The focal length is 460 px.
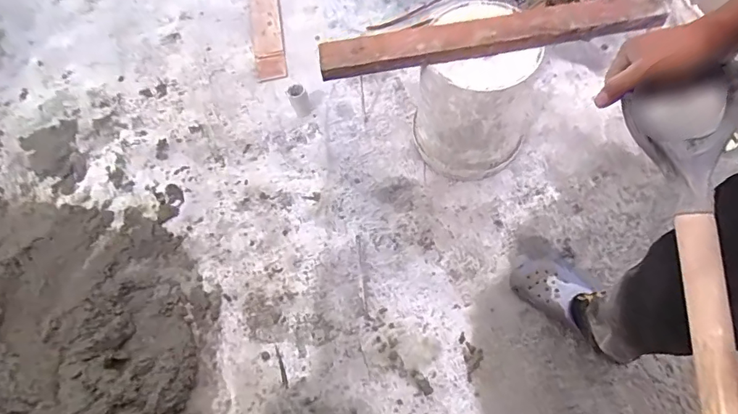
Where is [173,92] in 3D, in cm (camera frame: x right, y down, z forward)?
(-61.7, -36.2, 144.1)

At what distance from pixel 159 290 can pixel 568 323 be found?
1.02m

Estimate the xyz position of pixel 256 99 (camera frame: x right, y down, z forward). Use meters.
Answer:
(-0.348, -0.333, 1.415)

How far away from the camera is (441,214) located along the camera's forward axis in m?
1.24

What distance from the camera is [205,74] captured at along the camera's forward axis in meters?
1.45

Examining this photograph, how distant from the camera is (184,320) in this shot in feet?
3.81

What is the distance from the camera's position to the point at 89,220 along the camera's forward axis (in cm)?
126.0

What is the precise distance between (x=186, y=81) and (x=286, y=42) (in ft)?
1.11

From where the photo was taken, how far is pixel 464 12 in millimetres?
1017

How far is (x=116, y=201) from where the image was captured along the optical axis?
51.11 inches

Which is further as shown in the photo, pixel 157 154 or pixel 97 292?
pixel 157 154

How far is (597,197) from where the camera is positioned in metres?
1.21

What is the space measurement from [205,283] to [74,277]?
33.4cm

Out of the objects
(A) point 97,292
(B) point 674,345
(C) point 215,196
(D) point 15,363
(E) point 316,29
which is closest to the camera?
(B) point 674,345

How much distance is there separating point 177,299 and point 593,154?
117.3cm

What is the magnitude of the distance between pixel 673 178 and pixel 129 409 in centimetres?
110.6

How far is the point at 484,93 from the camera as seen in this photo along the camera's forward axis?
37.19 inches

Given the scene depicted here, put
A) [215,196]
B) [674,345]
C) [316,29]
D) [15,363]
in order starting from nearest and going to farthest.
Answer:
[674,345], [15,363], [215,196], [316,29]

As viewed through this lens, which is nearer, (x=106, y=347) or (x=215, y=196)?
(x=106, y=347)

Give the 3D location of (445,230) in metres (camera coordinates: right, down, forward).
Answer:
(0.204, 0.063, 1.215)

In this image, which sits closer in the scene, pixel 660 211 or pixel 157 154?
pixel 660 211

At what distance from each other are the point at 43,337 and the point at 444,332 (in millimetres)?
949

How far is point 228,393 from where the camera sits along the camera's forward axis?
108.4 centimetres
